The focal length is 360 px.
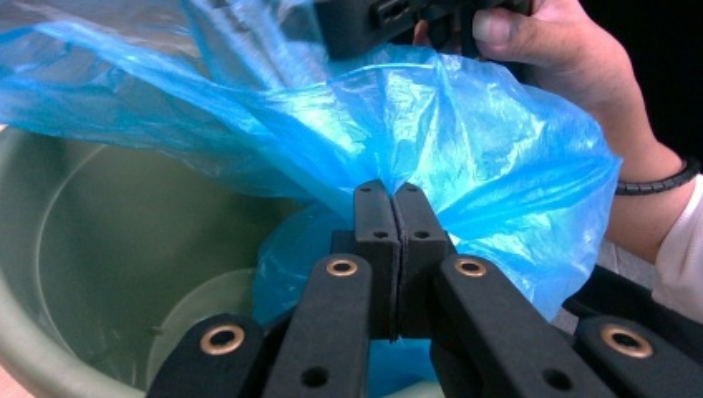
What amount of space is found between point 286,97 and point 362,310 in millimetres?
94

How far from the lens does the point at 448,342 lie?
7.4cm

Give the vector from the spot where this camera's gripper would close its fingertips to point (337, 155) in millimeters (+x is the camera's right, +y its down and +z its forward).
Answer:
(-15, -23, 11)

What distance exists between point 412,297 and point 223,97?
3.60 inches

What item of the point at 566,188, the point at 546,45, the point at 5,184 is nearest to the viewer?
the point at 5,184

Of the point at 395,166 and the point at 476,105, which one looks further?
the point at 476,105

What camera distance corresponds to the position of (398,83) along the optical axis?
0.151m

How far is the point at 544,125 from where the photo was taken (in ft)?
0.505

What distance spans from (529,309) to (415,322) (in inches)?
1.17

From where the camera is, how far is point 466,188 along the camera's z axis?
129 mm

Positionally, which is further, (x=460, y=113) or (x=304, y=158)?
(x=460, y=113)

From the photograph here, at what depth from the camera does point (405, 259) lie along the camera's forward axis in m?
0.081

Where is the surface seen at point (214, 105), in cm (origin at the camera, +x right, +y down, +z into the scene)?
(-4.6, -3.2, 12.0)

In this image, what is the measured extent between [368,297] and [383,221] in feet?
0.089

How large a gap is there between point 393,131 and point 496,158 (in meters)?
0.042

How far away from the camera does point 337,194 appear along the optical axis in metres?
0.125

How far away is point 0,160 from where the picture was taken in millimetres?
116

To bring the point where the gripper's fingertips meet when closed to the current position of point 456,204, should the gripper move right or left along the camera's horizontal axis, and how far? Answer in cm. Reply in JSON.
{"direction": "right", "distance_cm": 2.7}

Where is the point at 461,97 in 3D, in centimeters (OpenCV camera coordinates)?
(4.8, -4.4, 15.6)

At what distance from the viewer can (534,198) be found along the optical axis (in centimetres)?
13.5

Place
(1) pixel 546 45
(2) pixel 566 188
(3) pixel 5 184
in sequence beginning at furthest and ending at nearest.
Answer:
(1) pixel 546 45 > (2) pixel 566 188 > (3) pixel 5 184

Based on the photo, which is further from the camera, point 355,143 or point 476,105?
point 476,105

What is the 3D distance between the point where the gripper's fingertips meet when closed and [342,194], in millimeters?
19

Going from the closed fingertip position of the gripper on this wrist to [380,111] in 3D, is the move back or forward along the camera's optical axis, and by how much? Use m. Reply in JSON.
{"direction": "forward", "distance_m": 0.026}

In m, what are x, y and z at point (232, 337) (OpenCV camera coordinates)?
(-0.020, 0.023, 0.061)

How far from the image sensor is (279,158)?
4.93 inches
